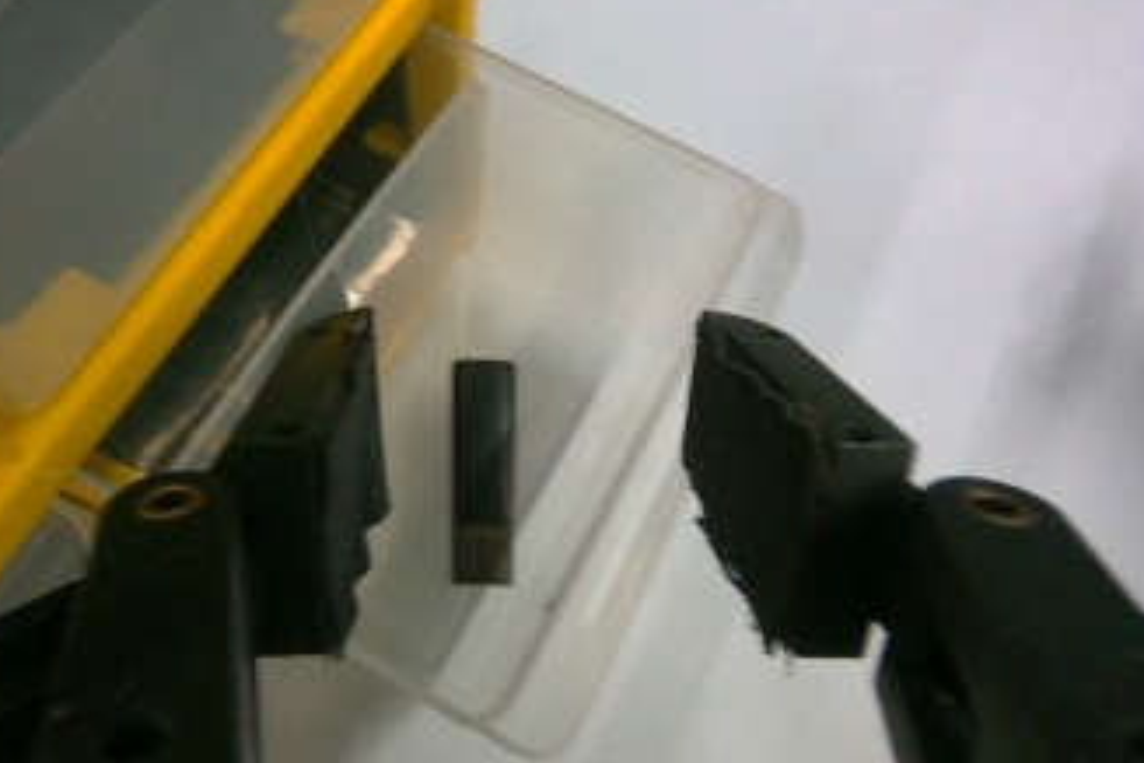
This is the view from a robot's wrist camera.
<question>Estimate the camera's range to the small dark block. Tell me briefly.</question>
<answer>It's about 0.199 meters away.</answer>
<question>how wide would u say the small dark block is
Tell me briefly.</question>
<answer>Something like 0.016 meters.</answer>
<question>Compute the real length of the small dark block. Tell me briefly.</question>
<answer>0.058 meters, roughly.</answer>
